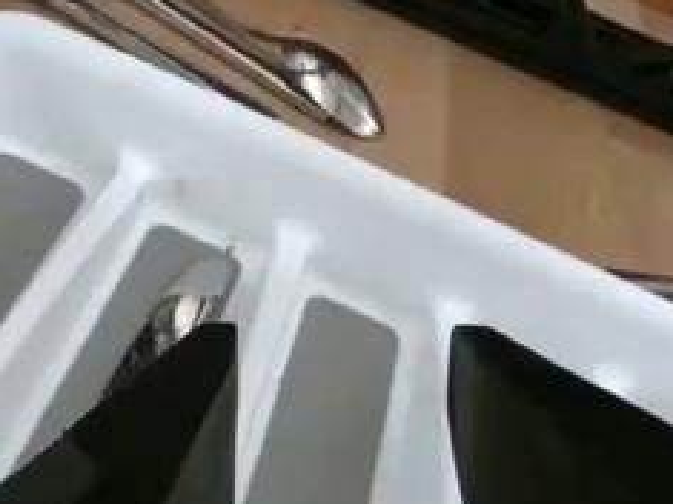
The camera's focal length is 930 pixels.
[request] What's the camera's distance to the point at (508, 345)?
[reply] 100 millimetres.
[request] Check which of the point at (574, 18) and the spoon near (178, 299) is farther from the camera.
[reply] The point at (574, 18).
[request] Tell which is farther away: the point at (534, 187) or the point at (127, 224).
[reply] The point at (534, 187).
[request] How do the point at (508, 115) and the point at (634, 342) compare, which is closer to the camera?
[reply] The point at (634, 342).
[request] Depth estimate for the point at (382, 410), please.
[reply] 302 millimetres.
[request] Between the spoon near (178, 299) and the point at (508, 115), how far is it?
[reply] 247 millimetres.
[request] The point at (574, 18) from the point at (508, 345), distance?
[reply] 470 millimetres.
